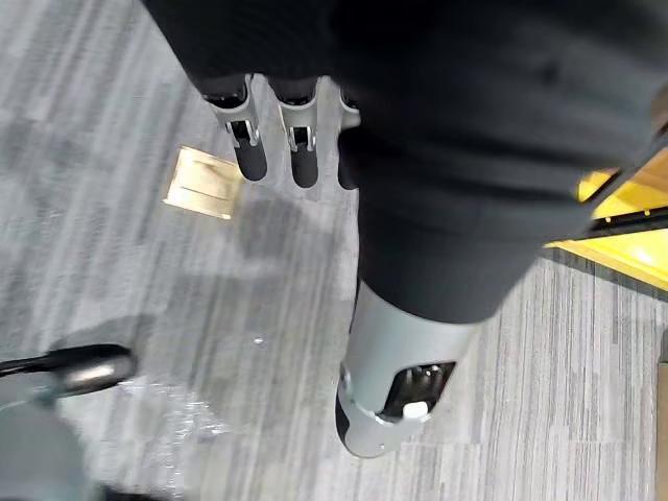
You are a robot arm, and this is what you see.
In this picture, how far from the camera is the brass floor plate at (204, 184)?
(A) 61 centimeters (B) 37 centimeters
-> A
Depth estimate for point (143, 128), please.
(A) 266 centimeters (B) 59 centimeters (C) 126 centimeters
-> B
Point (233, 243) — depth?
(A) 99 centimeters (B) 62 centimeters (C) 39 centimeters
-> B
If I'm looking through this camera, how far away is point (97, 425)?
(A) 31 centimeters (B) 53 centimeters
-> B
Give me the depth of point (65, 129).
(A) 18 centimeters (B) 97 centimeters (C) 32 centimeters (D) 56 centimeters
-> D
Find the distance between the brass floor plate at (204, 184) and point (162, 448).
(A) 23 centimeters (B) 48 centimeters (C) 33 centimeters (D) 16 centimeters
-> B
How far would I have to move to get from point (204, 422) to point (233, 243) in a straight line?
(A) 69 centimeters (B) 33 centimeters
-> B
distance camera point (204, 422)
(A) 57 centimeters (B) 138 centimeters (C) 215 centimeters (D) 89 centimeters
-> A
